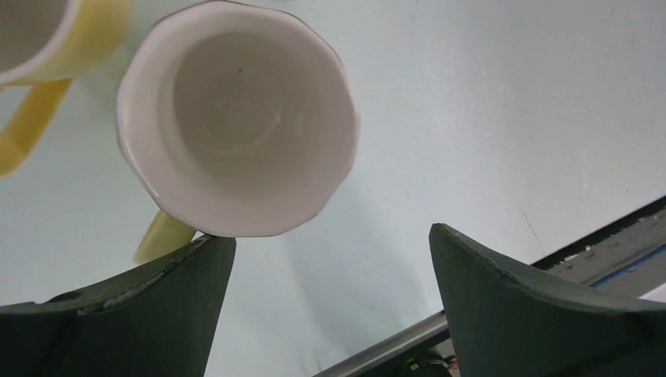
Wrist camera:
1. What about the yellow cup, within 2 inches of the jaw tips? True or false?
false
